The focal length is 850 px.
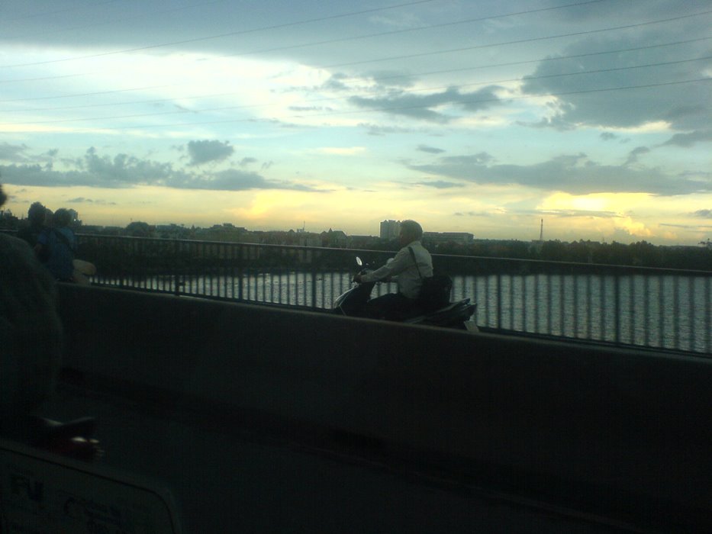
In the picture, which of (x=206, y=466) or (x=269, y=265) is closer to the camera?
(x=206, y=466)

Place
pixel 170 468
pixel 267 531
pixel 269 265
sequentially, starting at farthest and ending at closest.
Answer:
pixel 269 265 → pixel 170 468 → pixel 267 531

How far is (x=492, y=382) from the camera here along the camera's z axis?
6207mm

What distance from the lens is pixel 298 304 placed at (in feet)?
43.9

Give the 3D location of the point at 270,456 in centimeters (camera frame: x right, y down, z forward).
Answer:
(-67, 149, 665)

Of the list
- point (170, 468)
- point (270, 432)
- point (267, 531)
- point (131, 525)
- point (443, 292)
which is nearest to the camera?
point (131, 525)

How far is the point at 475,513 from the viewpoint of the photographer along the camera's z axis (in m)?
5.41

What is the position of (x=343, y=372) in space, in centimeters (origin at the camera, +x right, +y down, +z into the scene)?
(-11, 88, 709)

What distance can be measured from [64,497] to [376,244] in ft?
41.8

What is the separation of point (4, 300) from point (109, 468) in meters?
0.93

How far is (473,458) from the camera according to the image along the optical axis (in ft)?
20.4

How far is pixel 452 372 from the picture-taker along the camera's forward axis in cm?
643

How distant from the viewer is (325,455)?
6.72 metres

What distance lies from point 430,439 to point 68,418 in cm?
346

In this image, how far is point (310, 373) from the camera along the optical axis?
7.29 m

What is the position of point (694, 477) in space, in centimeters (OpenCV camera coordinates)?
(208, 130, 522)

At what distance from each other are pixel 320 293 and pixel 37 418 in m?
10.3

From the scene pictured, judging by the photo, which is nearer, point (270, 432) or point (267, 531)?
point (267, 531)

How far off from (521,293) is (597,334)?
3.74 feet

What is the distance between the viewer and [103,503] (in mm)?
2389

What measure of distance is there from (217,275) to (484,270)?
5.24m

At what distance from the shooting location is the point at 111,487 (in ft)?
7.72

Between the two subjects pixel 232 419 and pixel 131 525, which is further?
pixel 232 419
